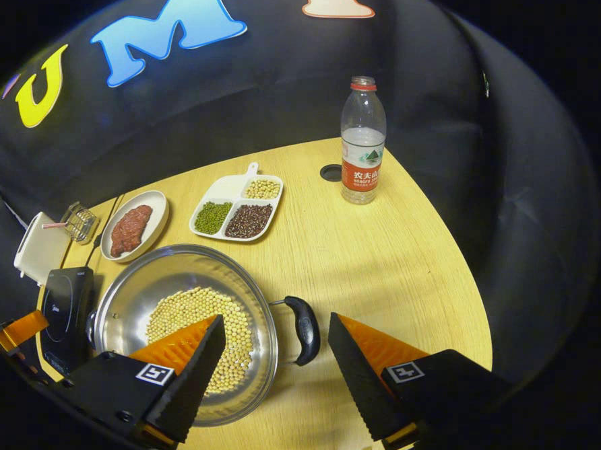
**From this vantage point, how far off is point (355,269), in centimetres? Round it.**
I'd say 28cm.

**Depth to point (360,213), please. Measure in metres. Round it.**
Depth: 0.34m.

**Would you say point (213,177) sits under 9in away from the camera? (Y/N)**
N

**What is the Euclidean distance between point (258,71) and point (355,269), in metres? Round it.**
Somewhere around 0.49m.

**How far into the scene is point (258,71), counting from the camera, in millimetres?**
That's 357mm.

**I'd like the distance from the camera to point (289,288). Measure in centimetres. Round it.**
Maybe 27cm.

